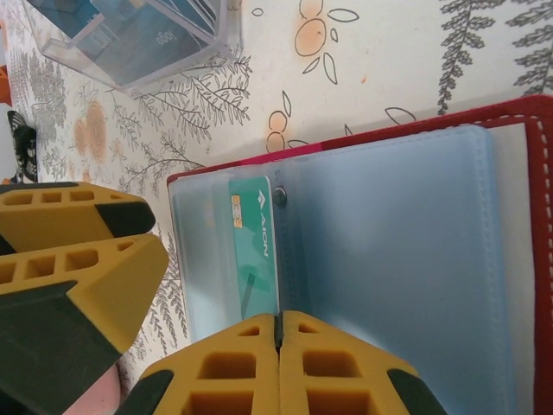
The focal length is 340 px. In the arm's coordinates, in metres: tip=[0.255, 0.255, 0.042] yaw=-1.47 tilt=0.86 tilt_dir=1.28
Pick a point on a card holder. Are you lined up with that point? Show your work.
Card holder: pixel (397, 260)
Spot straight below the gripper: (329, 306)
Offset right in the picture ~ 0.022 m
Offset up in the picture ~ 0.020 m
Picture right, in the arm's axes = (cos(yaw), sin(yaw)) = (cos(-1.47), sin(-1.47)) = (0.101, -0.995)
Picture up, in the arm's axes = (-sin(yaw), cos(yaw)) = (0.995, 0.101)
Move = offset right * picture right + offset up * picture up = 0.022 * (0.101, -0.995) + 0.020 * (0.995, 0.101) = (0.022, -0.020) m
New position = tip + move = (0.255, 0.255) + (0.022, -0.020) = (0.277, 0.235) m
Distance to move = sqrt(0.022**2 + (-0.020)**2) = 0.030 m
Lined up (within 0.02 m)? 0.030 >= 0.02, so no
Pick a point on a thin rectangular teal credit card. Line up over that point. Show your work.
Thin rectangular teal credit card: pixel (255, 243)
Spot straight below the gripper: (329, 306)
Offset right in the picture ~ -0.015 m
Offset up in the picture ~ 0.022 m
Picture right, in the arm's axes = (cos(yaw), sin(yaw)) = (cos(-1.47), sin(-1.47)) = (0.101, -0.995)
Picture up, in the arm's axes = (-sin(yaw), cos(yaw)) = (0.995, 0.101)
Move = offset right * picture right + offset up * picture up = -0.015 * (0.101, -0.995) + 0.022 * (0.995, 0.101) = (0.020, 0.017) m
New position = tip + move = (0.255, 0.255) + (0.020, 0.017) = (0.275, 0.272) m
Distance to move = sqrt(0.020**2 + 0.017**2) = 0.026 m
Lined up already (within 0.02 m)? 0.026 >= 0.02, so no
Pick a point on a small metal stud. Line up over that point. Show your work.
Small metal stud: pixel (281, 197)
Spot straight below the gripper: (329, 306)
Offset right in the picture ~ -0.016 m
Offset up in the picture ~ 0.034 m
Picture right, in the arm's axes = (cos(yaw), sin(yaw)) = (cos(-1.47), sin(-1.47)) = (0.101, -0.995)
Picture up, in the arm's axes = (-sin(yaw), cos(yaw)) = (0.995, 0.101)
Move = offset right * picture right + offset up * picture up = -0.016 * (0.101, -0.995) + 0.034 * (0.995, 0.101) = (0.032, 0.019) m
New position = tip + move = (0.255, 0.255) + (0.032, 0.019) = (0.287, 0.274) m
Distance to move = sqrt(0.032**2 + 0.019**2) = 0.037 m
Lined up already (within 0.02 m)? 0.037 >= 0.02, so no
